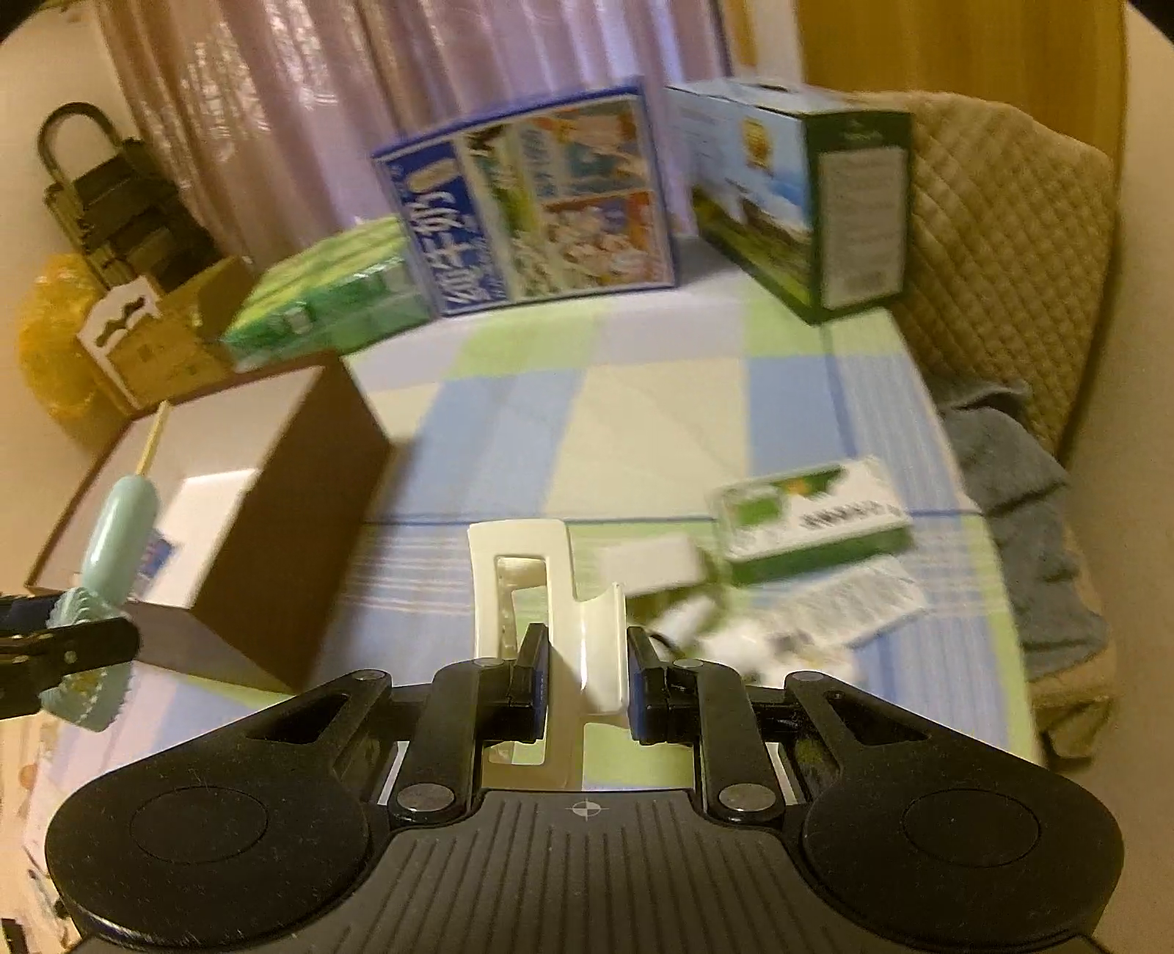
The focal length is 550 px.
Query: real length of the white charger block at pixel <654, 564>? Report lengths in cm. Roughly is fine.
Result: 6 cm
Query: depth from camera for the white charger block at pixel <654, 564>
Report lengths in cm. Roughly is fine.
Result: 29 cm
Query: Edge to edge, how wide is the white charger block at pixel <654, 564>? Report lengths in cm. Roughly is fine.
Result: 3 cm
